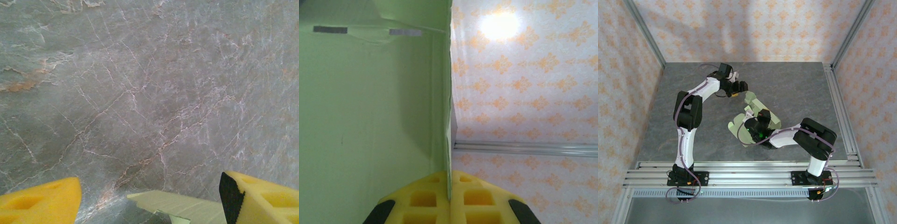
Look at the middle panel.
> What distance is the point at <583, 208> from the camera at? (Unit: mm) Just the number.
527
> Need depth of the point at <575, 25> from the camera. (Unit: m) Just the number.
0.429
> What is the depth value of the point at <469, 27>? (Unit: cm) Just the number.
47.3
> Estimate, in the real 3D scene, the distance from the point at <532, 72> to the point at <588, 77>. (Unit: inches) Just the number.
5.9
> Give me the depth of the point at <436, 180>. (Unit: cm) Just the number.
8.0
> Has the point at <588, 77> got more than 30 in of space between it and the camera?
No
